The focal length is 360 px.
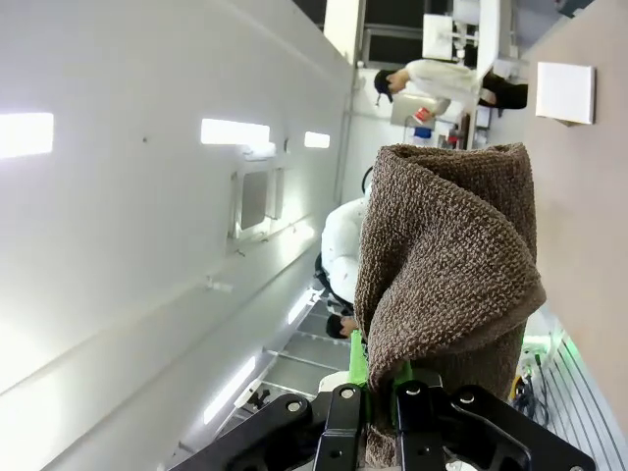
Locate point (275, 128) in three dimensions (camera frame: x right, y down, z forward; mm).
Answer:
(-327, -1168, 3391)

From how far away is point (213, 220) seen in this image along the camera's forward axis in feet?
8.853

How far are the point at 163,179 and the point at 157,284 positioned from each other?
67.6 cm

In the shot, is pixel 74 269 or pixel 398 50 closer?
pixel 74 269

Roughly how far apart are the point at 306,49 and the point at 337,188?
8.104ft

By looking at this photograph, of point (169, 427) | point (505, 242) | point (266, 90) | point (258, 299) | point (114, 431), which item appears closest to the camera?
point (505, 242)

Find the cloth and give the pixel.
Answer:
(446, 265)

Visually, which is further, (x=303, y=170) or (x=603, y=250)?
(x=303, y=170)

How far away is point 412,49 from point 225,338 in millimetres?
5373

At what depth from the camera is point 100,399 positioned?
1743mm

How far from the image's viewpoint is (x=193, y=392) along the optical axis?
8.973 ft

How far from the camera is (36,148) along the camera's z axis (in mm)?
1214

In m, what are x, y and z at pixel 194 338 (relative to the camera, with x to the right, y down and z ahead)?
(-0.898, 0.723, 2.675)

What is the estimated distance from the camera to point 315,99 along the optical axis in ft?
13.867

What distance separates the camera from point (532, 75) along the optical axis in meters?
0.783

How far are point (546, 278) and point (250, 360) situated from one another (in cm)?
352.4

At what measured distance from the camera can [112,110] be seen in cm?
158.7

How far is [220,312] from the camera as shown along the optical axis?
299.8 centimetres
